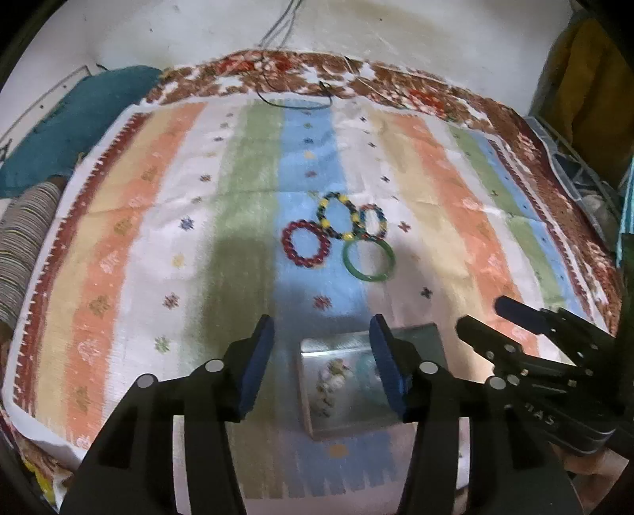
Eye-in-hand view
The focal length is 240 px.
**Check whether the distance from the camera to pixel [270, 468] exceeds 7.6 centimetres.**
Yes.

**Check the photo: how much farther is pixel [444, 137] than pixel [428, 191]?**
15.7 centimetres farther.

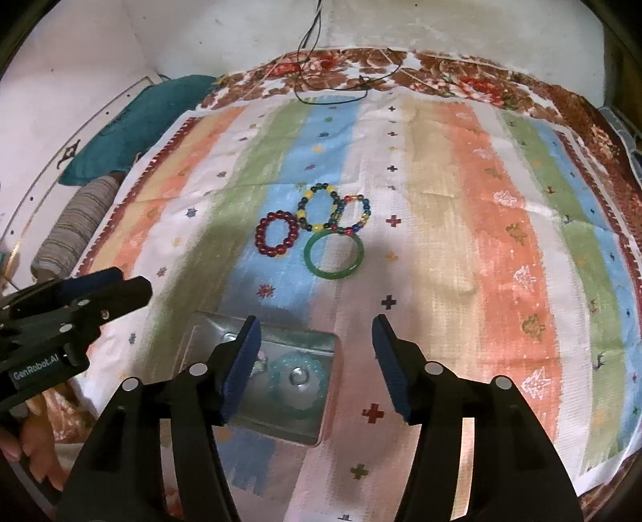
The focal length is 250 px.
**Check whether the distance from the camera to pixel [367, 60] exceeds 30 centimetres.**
Yes.

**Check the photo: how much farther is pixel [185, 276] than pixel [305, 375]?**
8.9 centimetres farther.

